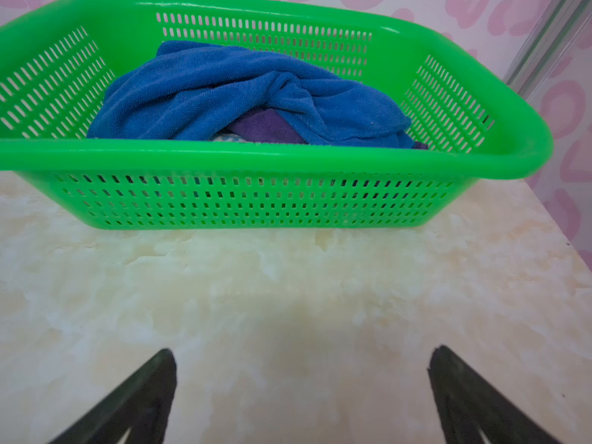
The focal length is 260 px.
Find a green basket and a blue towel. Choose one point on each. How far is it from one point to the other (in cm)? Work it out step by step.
Green basket: pixel (23, 84), depth ≈ 17.8 cm
Blue towel: pixel (190, 91), depth ≈ 19.1 cm
Offset in the image plane ≈ 11.1 cm
Depth offset = 19.1 − 17.8 = 1.3 cm
Straight-line distance = √(offset in the image plane² + depth offset²) = √(11.1² + 1.3²) = 11.2 cm
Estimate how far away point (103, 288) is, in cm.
17.3
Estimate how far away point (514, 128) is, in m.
0.182
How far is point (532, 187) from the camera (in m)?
0.350
